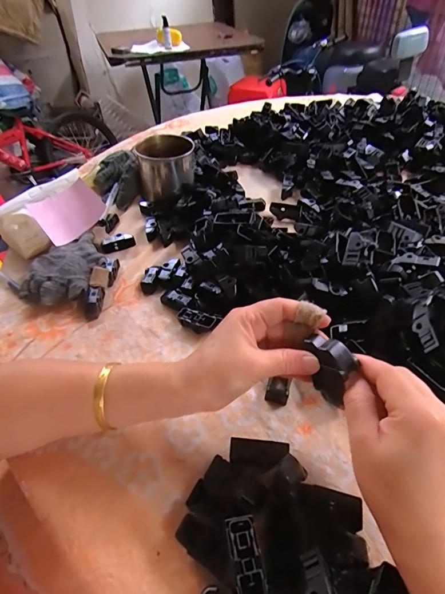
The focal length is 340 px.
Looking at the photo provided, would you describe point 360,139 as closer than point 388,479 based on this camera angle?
No

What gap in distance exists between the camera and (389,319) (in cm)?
32.9

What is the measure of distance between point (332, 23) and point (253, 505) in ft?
9.53

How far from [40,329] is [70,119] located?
6.930 feet

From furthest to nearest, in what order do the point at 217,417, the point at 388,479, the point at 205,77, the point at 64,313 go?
1. the point at 205,77
2. the point at 64,313
3. the point at 217,417
4. the point at 388,479

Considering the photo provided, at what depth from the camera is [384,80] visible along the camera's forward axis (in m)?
1.75

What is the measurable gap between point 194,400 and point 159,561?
11.8cm

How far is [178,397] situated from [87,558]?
0.13 m

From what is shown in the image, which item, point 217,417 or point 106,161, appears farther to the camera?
point 106,161

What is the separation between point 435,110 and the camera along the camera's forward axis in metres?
0.64

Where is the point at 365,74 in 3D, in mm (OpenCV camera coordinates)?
(768, -1191, 1819)

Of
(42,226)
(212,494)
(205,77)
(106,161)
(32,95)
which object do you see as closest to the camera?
(212,494)

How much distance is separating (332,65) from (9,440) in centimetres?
249.1

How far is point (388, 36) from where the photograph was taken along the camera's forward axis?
7.198 feet

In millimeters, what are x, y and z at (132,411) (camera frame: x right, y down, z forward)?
(-72, 92, 273)

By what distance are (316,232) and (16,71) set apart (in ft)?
8.38

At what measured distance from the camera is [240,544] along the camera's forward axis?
0.746 feet

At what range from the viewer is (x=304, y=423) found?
31.6cm

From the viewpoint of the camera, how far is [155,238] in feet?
1.67

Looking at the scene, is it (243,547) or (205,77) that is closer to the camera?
(243,547)

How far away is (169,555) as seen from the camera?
9.91 inches

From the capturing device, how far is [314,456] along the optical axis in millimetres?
296

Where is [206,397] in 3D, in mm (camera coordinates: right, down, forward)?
(-12, 77, 260)
